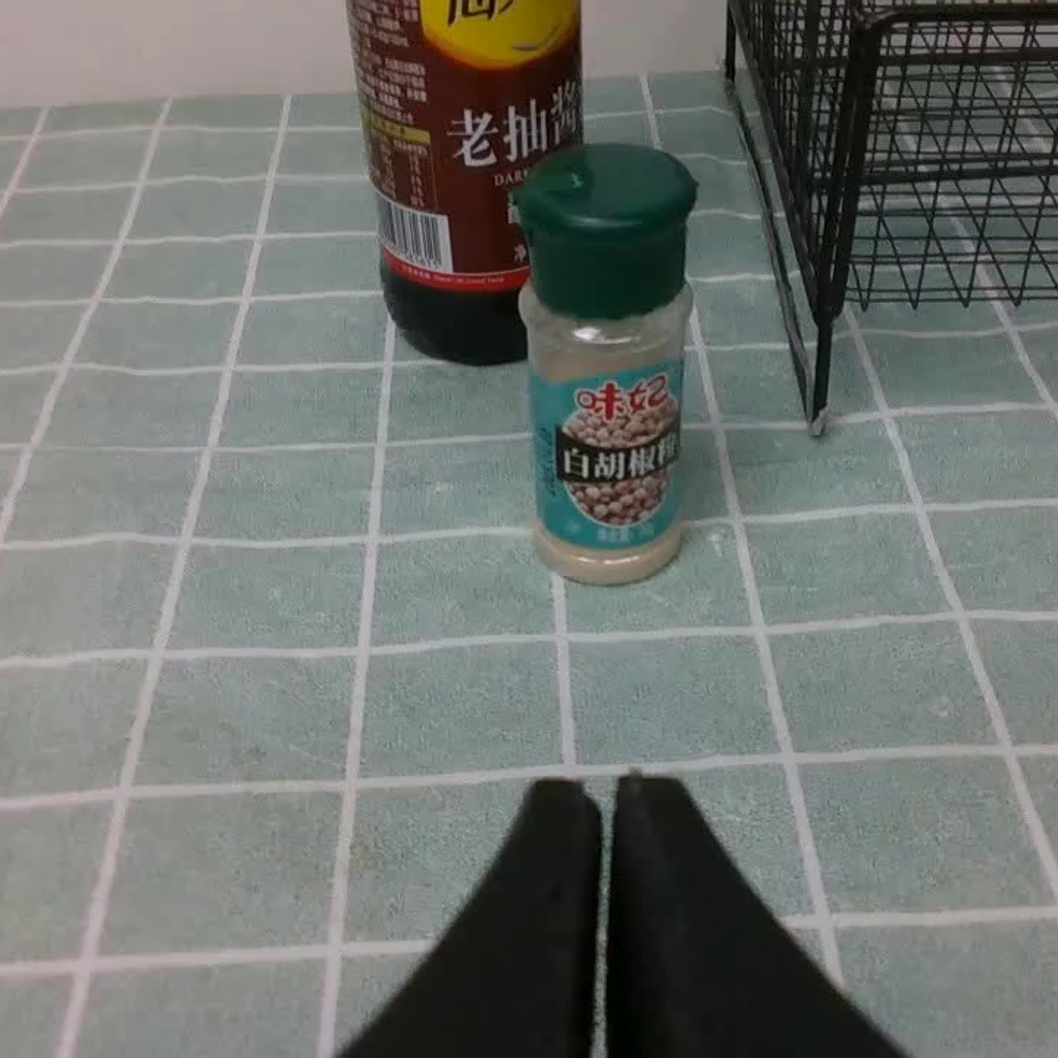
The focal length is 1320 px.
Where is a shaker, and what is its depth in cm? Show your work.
Location: (607, 412)
Opposite edges: (591, 582), (607, 142)
Apparent size = sqrt((607 - 591)^2 + (582 - 142)^2) = 440 px
Actual size: about 10.3 cm
Depth = focal length * actual size / apparent size = 1320 * 10.3 / 440 = 30.9 cm
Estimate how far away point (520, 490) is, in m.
0.353
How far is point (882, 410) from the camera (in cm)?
37.8
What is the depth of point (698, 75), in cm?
55.4
